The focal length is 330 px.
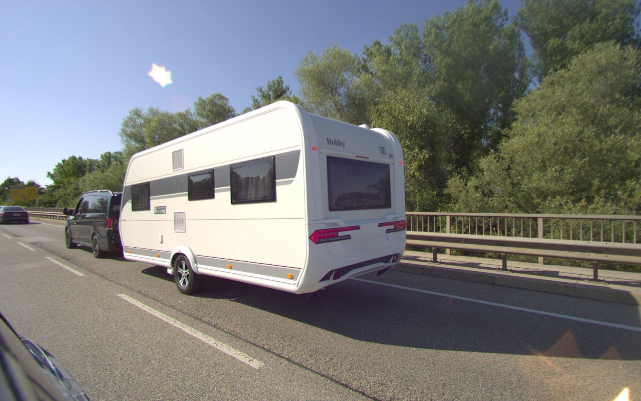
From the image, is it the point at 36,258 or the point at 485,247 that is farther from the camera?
the point at 36,258

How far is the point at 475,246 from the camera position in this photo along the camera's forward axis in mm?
6269

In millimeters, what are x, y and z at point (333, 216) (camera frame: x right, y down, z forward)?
(175, 167, 3322)

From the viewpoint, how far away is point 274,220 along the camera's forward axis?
392 cm

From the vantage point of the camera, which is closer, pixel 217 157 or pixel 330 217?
pixel 330 217

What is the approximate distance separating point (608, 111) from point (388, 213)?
9868 mm

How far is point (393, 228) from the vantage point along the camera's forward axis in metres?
3.93

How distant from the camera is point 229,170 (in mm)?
4547

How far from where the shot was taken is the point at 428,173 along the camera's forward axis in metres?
4.83

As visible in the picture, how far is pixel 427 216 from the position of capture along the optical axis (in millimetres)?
4651

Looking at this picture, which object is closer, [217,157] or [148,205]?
[217,157]

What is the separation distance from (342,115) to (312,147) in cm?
46

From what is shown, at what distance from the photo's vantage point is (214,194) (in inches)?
190

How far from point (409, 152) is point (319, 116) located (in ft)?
5.87

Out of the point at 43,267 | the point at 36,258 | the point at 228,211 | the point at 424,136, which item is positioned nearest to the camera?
the point at 228,211

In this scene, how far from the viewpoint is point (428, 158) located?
4.84m

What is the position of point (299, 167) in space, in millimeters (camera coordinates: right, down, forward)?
(-171, -342, 3636)

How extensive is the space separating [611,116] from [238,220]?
10412 millimetres

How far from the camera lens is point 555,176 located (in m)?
7.90

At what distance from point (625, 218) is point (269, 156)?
7.25m

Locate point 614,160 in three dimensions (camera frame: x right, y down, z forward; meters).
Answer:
(6.60, -0.83, 7.36)

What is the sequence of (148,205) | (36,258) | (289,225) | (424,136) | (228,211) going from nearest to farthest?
(289,225) → (228,211) → (424,136) → (148,205) → (36,258)

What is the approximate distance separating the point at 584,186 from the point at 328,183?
27.7ft
